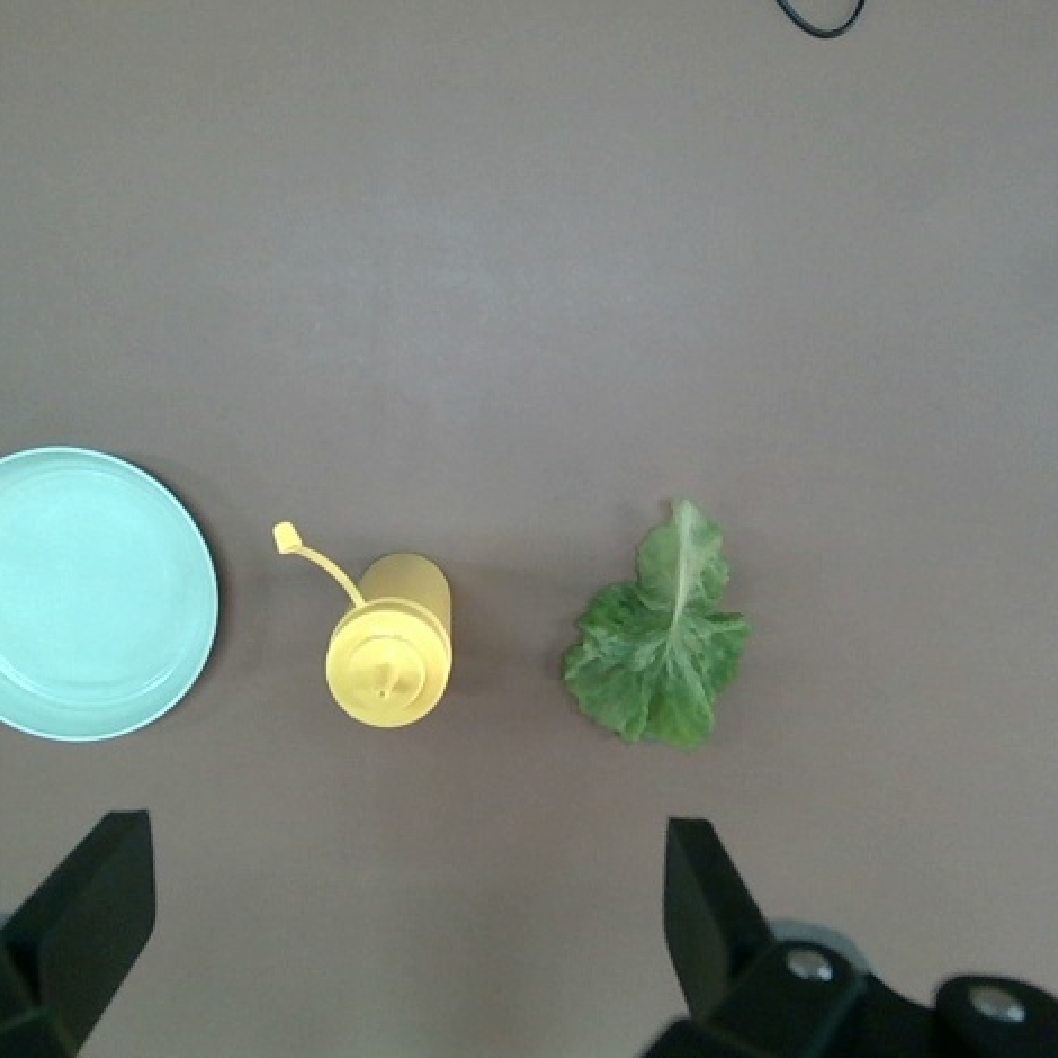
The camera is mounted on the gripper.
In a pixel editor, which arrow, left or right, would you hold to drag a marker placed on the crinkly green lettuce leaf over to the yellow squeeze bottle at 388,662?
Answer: left
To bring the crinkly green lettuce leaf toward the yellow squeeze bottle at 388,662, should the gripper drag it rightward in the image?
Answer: no
